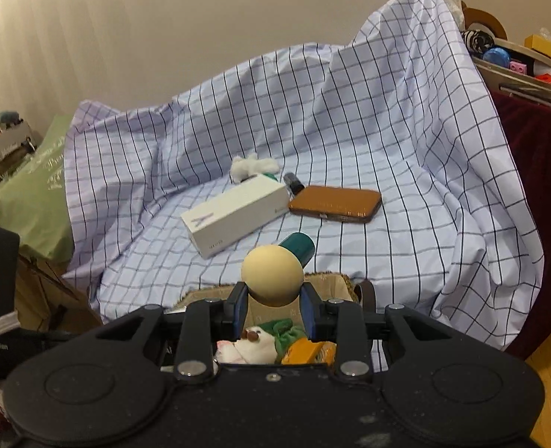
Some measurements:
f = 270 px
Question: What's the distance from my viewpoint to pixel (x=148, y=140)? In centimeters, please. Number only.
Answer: 67.4

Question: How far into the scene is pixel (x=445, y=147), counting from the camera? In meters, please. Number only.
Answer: 0.371

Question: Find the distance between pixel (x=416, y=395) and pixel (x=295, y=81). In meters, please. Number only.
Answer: 0.631

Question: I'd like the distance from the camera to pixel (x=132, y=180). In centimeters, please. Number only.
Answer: 57.9

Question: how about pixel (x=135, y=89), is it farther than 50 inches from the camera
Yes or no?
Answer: No.

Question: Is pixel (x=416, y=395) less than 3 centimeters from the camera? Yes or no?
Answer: No.

